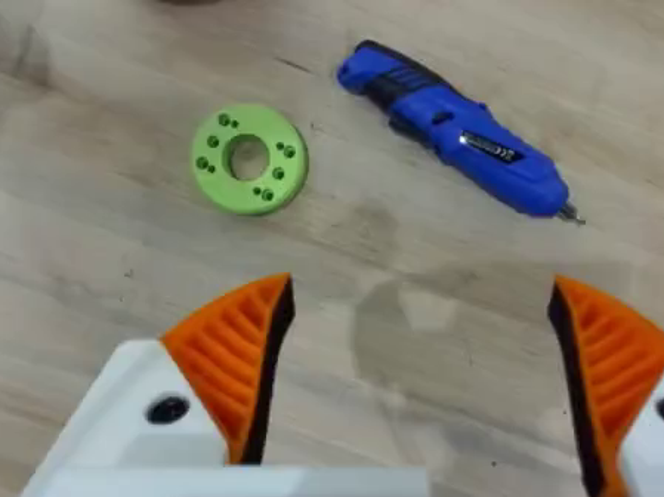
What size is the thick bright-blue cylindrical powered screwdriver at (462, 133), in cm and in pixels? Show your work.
Physical size: about 21.8 cm
Opposite edges: (348, 55), (574, 209)
Size in pixels = sqrt((574 - 348)^2 + (209 - 55)^2) = 273 px
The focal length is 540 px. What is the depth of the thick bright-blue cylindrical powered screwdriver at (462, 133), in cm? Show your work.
Depth = focal length * physical size / size in pixels = 540 * 21.8 / 273 = 43.1 cm
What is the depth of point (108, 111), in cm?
44.3
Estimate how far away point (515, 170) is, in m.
0.403
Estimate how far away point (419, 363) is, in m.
0.440
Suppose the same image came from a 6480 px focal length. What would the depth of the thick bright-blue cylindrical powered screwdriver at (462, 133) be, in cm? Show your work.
Depth = focal length * physical size / size in pixels = 6480 * 21.8 / 273 = 517.5 cm
